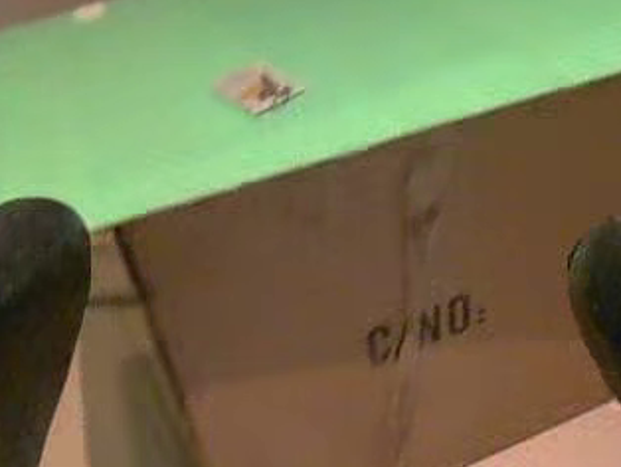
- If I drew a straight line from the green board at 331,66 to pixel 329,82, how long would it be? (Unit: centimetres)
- around 2.9 centimetres
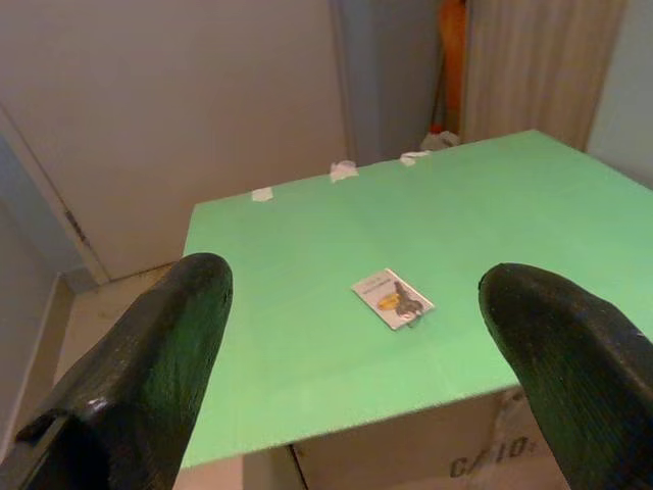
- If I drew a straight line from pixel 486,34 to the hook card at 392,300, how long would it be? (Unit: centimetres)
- around 76.9 centimetres
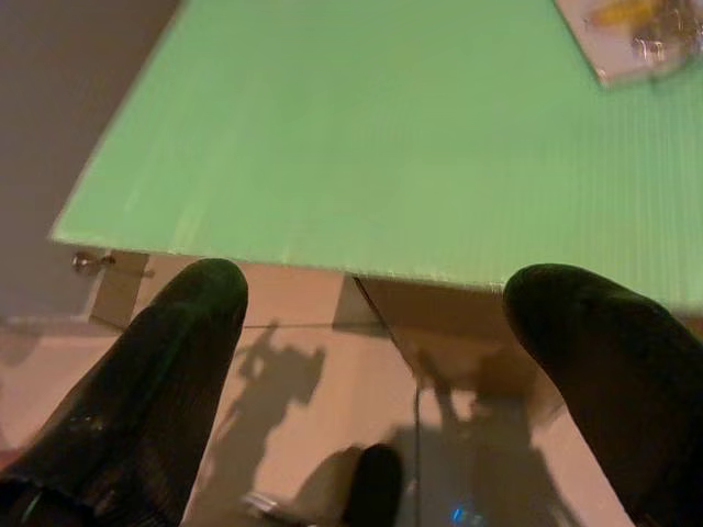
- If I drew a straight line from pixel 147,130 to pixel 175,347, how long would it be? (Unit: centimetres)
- around 20.2 centimetres
